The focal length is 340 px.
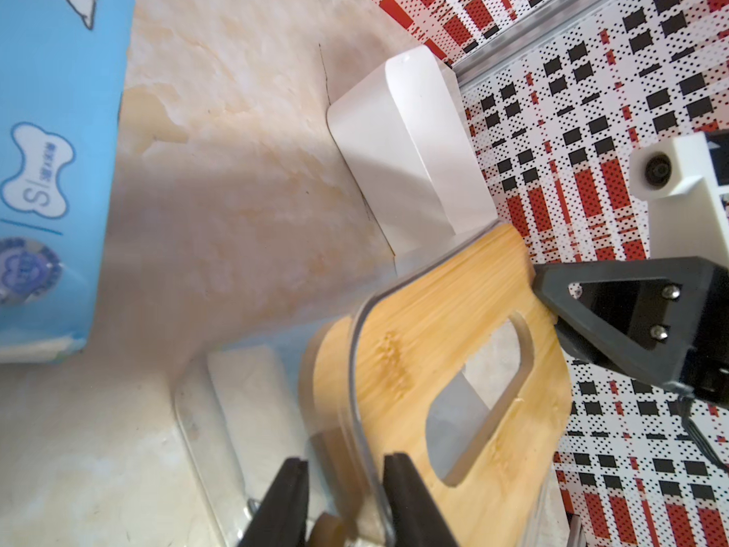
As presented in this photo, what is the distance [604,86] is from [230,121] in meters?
0.581

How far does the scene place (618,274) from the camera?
203 mm

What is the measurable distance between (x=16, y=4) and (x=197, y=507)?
0.563 feet

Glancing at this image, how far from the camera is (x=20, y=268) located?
0.242ft

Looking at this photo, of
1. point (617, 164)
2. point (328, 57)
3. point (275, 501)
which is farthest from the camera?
point (617, 164)

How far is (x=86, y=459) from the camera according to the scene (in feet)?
0.385

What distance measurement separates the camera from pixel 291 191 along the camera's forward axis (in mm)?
231

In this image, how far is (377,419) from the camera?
0.310 ft

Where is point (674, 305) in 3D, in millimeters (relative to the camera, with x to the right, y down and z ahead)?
(164, 16, 194)

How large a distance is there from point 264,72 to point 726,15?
599mm

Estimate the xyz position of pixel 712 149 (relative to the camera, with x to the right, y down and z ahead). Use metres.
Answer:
(0.200, -0.067, 0.214)

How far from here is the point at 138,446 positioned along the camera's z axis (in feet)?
0.429

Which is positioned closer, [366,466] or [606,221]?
[366,466]

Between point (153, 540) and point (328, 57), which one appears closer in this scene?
point (153, 540)

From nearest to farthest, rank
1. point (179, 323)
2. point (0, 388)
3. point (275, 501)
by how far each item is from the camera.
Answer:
point (275, 501) < point (0, 388) < point (179, 323)

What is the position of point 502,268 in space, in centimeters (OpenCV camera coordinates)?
(7.0, -0.2, 18.3)

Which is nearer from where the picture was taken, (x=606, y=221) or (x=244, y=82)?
(x=244, y=82)

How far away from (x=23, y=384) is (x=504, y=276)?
20.4 cm

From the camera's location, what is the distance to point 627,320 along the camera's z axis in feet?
0.702

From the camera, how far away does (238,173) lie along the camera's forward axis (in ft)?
0.656

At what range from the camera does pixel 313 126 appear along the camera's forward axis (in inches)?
10.48

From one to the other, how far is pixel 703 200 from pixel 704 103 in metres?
0.405

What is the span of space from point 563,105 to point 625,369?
20.12 inches
